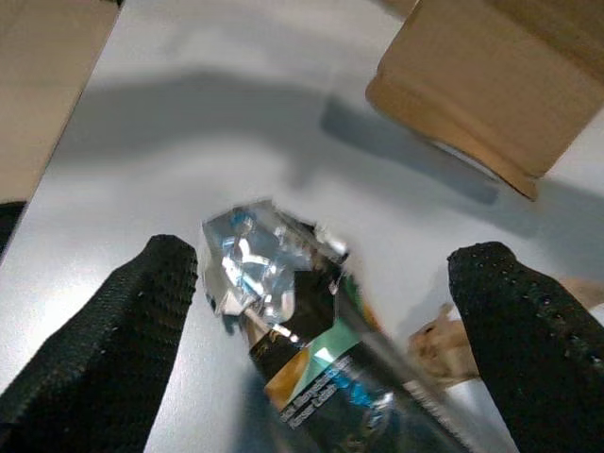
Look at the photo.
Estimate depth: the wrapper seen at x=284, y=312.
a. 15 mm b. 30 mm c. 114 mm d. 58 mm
c
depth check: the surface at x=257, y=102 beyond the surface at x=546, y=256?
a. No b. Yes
b
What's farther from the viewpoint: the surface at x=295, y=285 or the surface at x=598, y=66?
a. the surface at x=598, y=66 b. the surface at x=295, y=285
a
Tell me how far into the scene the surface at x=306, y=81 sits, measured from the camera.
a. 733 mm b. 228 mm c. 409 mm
b
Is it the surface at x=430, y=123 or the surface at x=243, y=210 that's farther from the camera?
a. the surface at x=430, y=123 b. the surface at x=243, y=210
a
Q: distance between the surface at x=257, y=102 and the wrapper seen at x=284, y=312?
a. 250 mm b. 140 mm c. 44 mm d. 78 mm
b
